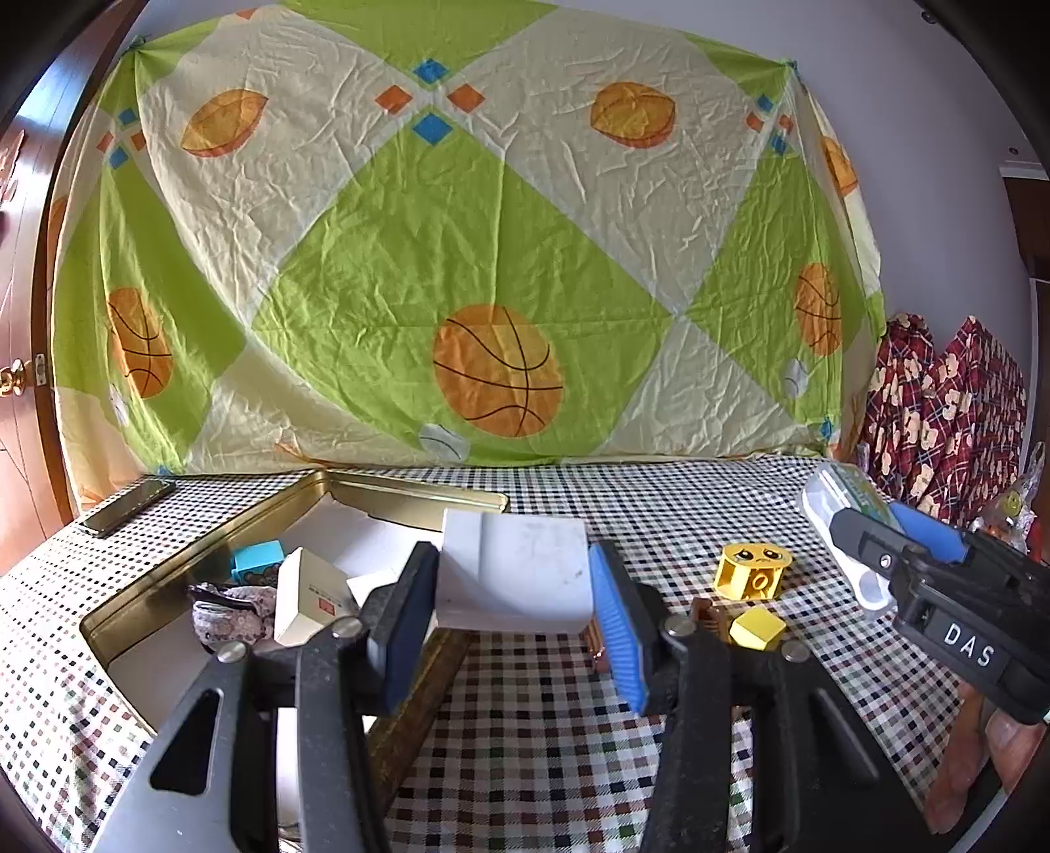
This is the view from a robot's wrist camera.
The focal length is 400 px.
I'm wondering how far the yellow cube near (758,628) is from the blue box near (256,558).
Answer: 0.331m
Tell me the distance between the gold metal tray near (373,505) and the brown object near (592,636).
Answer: 0.236m
